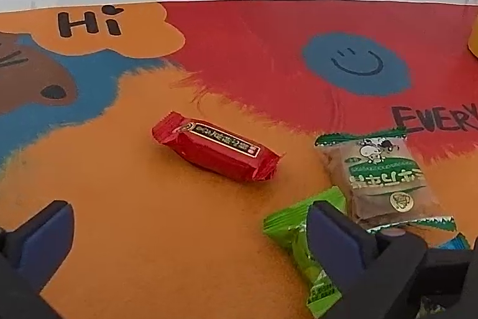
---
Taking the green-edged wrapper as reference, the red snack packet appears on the left side in the photo.
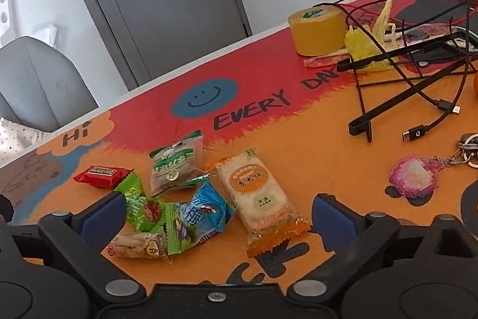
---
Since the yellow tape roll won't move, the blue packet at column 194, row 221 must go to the right in the image to meet it.
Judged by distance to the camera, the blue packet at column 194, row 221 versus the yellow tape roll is closer.
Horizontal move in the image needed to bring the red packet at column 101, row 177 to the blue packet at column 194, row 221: right.
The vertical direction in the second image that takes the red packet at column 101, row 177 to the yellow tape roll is up.
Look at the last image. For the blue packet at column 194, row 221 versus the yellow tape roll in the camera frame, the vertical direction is down.
